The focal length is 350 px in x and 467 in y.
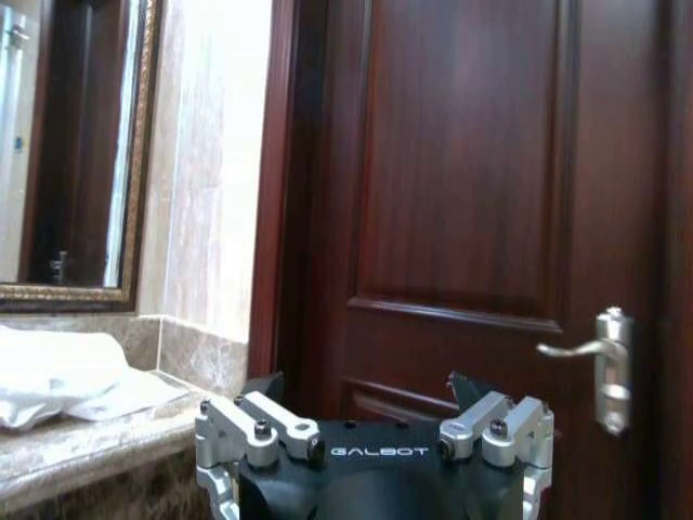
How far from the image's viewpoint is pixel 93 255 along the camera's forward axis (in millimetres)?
1486

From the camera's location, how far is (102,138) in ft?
4.977

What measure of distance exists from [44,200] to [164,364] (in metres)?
1.155

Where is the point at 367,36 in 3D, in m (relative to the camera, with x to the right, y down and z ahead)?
(0.042, -0.415, 0.856)

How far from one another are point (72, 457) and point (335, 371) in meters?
0.496

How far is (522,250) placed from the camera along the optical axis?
25.29 inches

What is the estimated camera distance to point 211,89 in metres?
1.012

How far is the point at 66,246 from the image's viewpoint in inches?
63.78

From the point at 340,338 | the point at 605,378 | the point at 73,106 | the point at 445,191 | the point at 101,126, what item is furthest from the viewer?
the point at 73,106

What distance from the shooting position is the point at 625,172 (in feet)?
1.865

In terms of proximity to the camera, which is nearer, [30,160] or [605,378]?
[605,378]

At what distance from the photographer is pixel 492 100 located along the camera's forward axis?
69.0cm

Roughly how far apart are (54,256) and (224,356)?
4.384 feet

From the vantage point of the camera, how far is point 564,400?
1.933 ft

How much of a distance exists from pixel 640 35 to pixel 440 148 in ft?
1.126

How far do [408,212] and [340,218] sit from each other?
6.92 inches

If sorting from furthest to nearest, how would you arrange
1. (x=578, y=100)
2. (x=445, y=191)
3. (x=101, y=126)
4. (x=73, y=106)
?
(x=73, y=106) → (x=101, y=126) → (x=445, y=191) → (x=578, y=100)

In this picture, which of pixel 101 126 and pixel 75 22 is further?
pixel 75 22

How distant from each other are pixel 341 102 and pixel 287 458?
0.840m

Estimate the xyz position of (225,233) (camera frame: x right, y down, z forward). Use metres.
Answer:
(-0.329, -0.060, 0.927)

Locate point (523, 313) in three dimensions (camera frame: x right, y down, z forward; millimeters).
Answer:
(313, 68, 634)

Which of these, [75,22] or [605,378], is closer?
[605,378]

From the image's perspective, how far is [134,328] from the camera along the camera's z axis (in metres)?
0.965
